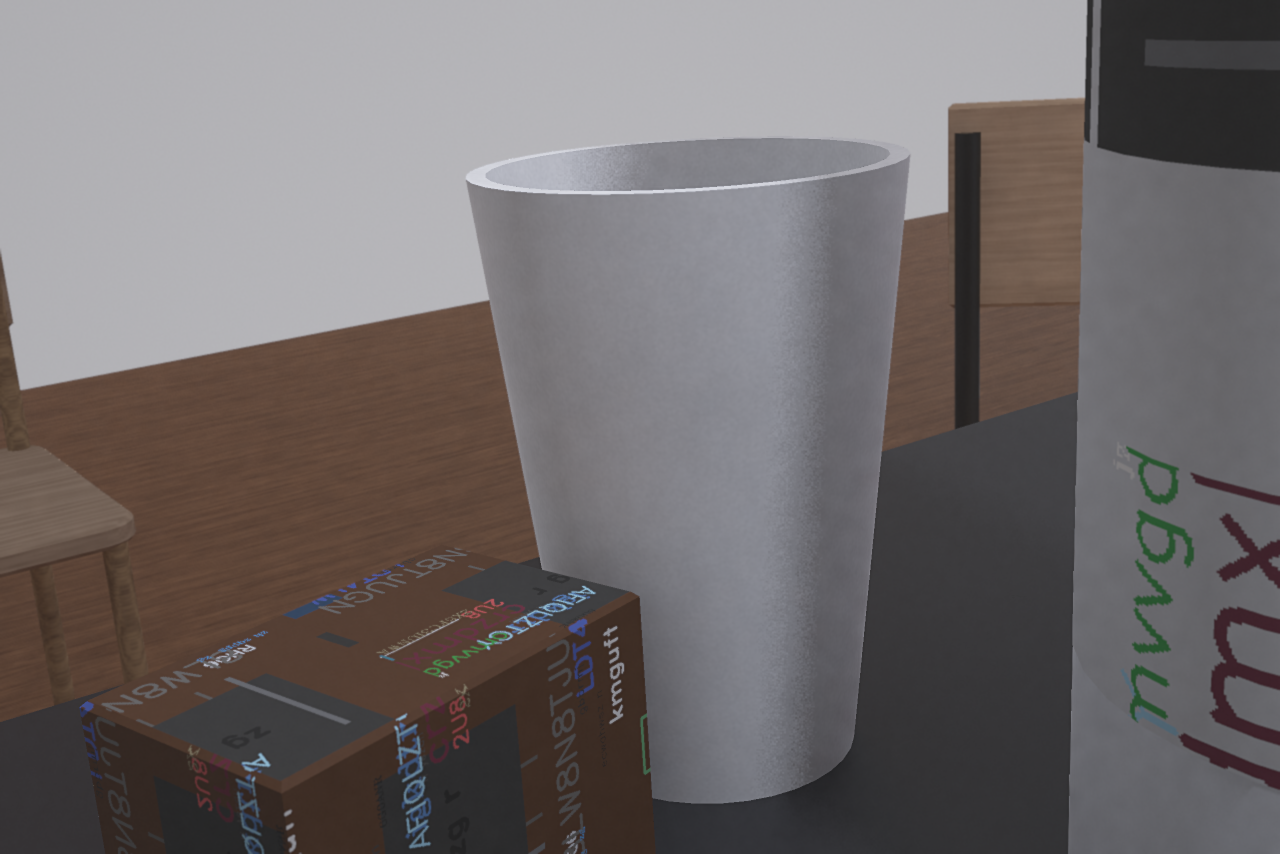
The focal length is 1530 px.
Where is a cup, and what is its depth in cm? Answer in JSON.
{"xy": [708, 421], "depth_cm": 21.8}
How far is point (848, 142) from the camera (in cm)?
25.2
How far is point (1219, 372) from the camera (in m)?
0.16
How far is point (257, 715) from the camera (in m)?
0.18
